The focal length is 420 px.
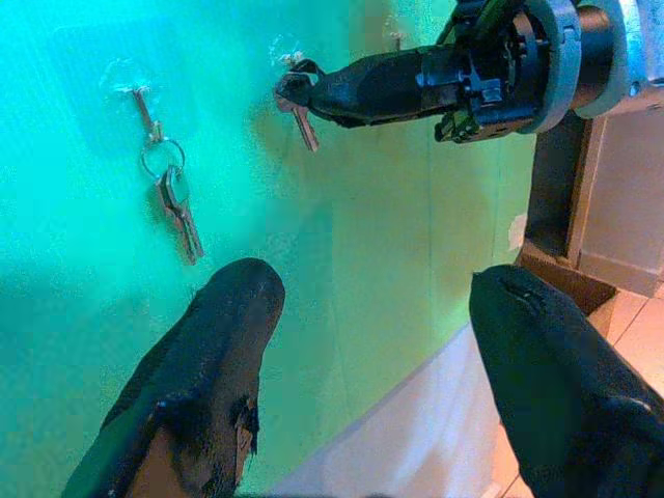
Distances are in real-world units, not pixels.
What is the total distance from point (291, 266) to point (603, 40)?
0.20m

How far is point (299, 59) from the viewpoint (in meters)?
0.24

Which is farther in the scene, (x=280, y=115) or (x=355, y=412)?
(x=355, y=412)

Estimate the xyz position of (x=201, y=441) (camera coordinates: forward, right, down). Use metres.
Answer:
(0.062, -0.020, 0.029)

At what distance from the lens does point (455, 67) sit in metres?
0.18

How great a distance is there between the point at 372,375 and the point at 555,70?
287 millimetres

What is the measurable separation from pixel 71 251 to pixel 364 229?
0.624 feet

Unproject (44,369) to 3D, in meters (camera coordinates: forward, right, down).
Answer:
(0.195, -0.136, 0.057)

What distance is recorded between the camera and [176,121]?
19.9cm

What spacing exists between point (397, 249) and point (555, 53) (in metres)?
0.20

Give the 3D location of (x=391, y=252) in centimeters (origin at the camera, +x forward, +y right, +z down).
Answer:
(34.6, 4.6, 0.4)

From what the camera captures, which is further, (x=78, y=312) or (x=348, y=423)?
(x=348, y=423)

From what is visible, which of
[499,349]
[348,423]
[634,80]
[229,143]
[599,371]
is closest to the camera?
[599,371]

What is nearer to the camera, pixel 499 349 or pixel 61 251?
pixel 499 349

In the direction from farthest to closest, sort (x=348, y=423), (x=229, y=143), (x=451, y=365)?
(x=451, y=365) → (x=348, y=423) → (x=229, y=143)

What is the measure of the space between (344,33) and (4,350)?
23.9cm

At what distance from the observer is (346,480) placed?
41.3cm

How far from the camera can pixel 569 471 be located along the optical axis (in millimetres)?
65

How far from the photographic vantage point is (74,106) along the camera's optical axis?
0.17m

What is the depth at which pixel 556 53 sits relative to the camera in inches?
6.69

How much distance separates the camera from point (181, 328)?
0.07 meters

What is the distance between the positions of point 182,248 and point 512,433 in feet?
0.60

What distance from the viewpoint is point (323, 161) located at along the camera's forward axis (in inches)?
10.60
